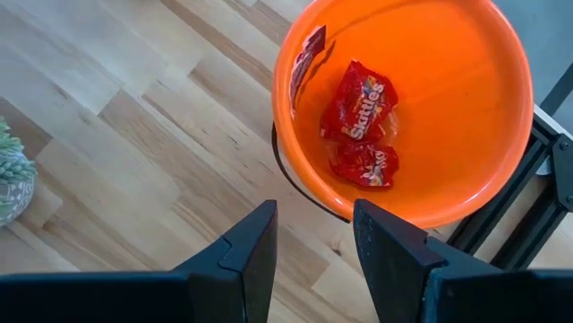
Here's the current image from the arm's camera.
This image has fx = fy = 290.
Suppose a camera move to centre the potted green spiky plant is too small. Which side of centre will the potted green spiky plant still be on, right or left?
A: right B: left
=> B
Viewing this photo on a small screen that starts at the top and scrolls down, which of the potted green spiky plant or the red packet at pixel [364, 101] comes into view last?
A: the potted green spiky plant B: the red packet
=> A
Does a push to the right in the image carry the red packet at pixel [364, 101] toward or away from the potted green spiky plant?
A: away from B: toward
=> A
Is the orange plastic bucket at pixel [439, 44]'s pixel x-coordinate less than half the image width?
A: yes B: no
=> B
